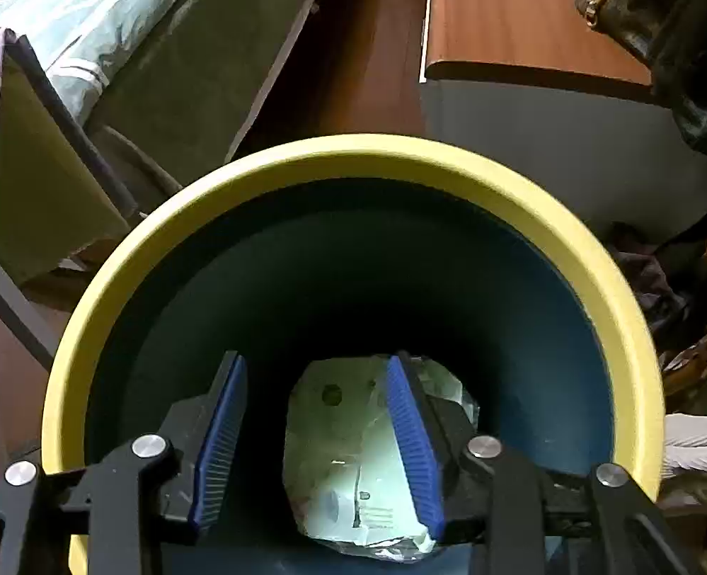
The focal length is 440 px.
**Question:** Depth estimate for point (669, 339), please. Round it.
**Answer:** 45 centimeters.

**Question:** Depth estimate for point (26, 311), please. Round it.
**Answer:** 31 centimeters.

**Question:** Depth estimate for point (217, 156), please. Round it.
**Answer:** 79 centimeters.

